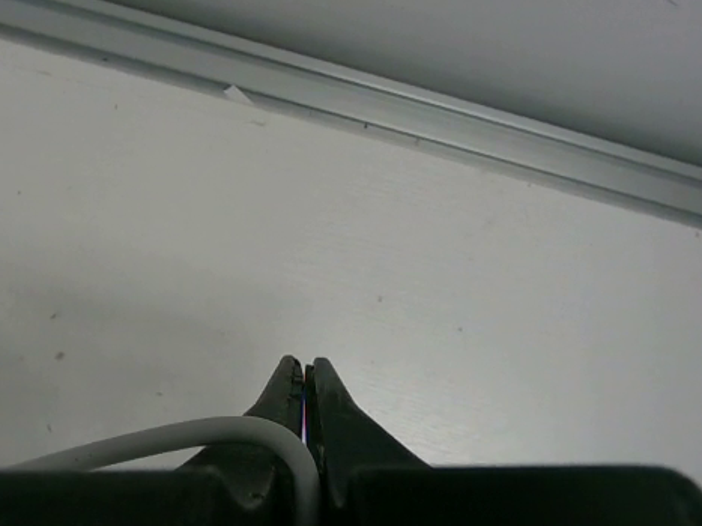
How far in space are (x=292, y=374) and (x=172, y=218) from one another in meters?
0.302

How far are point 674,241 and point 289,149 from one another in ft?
0.997

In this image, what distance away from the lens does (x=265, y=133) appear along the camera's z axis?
0.430 m

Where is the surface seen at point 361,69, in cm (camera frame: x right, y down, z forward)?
(0.8, -15.7, 48.7)

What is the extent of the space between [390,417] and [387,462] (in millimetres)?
335

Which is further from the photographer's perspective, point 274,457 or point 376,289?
point 376,289

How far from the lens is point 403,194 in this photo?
0.439 m

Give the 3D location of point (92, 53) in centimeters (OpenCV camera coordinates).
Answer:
(-19.4, -15.8, 43.3)

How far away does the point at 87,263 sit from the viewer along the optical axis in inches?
15.36

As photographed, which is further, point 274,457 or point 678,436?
point 678,436

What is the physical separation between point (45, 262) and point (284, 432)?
35.3cm

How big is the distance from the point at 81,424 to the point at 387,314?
0.217 metres

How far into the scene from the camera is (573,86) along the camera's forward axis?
0.455 metres

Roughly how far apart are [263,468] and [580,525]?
52 millimetres

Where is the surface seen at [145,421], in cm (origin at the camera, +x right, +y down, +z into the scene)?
(-13.6, 10.4, 37.8)

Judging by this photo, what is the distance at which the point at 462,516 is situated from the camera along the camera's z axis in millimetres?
32

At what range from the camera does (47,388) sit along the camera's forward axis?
37.1 centimetres

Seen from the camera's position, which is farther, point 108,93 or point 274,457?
point 108,93

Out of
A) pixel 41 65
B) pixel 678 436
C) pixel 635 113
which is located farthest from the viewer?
pixel 635 113

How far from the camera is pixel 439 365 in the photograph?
0.419 metres

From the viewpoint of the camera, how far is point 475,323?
1.409ft

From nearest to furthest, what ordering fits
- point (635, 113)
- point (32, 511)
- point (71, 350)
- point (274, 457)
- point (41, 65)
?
point (32, 511) → point (274, 457) → point (71, 350) → point (41, 65) → point (635, 113)

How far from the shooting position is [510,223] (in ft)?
1.475
